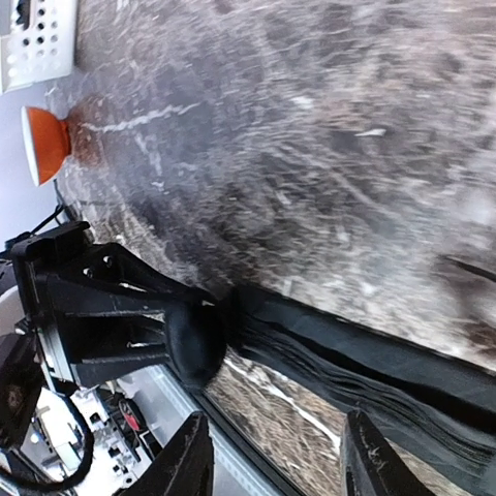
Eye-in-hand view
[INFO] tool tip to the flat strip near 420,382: 2.3 inches
